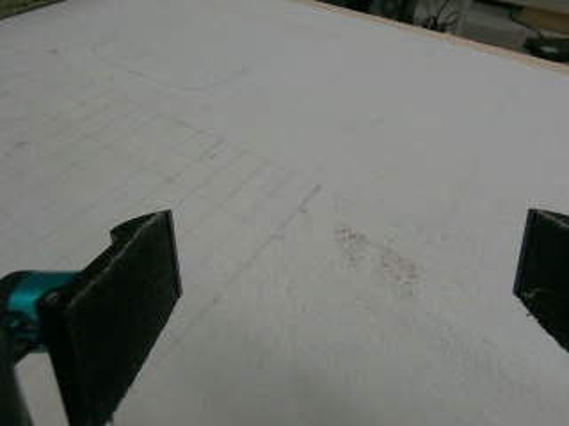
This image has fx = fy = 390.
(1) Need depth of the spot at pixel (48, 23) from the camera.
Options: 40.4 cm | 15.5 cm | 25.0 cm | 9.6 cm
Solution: 40.4 cm
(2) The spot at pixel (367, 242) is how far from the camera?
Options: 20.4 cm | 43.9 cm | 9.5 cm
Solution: 20.4 cm
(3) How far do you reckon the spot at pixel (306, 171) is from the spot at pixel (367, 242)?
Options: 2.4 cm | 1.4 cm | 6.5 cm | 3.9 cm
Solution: 6.5 cm
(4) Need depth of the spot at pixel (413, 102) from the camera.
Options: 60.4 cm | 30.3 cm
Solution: 30.3 cm
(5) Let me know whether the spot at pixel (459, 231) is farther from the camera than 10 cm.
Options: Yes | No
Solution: Yes
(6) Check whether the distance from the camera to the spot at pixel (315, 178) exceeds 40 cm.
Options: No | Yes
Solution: No
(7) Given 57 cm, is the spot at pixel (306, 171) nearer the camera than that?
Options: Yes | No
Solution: Yes
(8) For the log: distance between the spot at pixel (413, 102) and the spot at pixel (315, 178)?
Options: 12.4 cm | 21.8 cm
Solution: 12.4 cm
